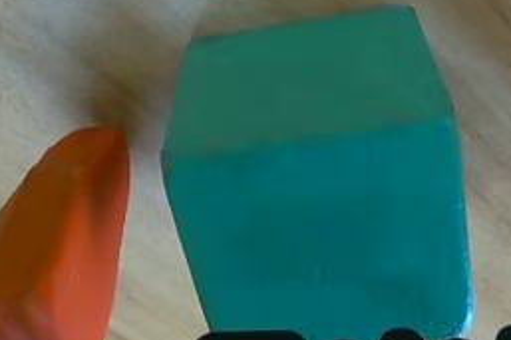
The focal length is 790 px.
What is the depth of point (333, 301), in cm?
11.2
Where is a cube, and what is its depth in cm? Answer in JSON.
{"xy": [319, 177], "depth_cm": 10.4}
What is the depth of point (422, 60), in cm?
11.6
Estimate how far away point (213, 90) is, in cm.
11.7
